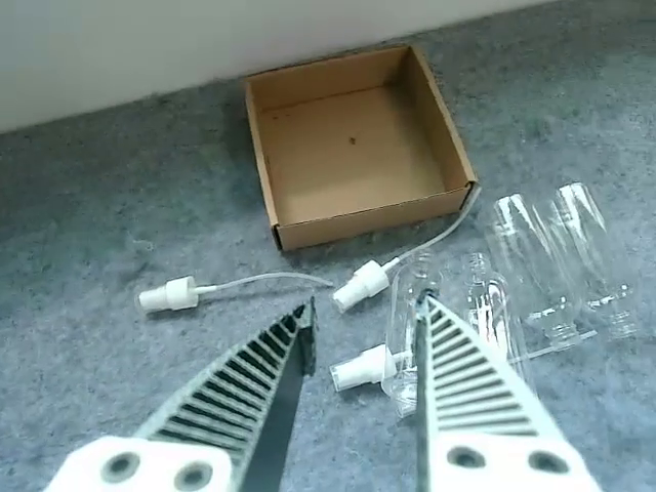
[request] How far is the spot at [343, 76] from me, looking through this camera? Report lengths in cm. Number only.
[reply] 41.9
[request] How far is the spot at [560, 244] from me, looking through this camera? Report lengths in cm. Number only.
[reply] 35.6
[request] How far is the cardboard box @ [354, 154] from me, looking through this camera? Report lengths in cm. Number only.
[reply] 41.0
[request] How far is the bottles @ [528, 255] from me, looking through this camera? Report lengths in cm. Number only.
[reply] 35.3
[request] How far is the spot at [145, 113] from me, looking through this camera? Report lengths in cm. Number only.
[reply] 45.6
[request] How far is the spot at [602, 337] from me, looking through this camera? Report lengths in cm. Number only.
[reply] 32.2
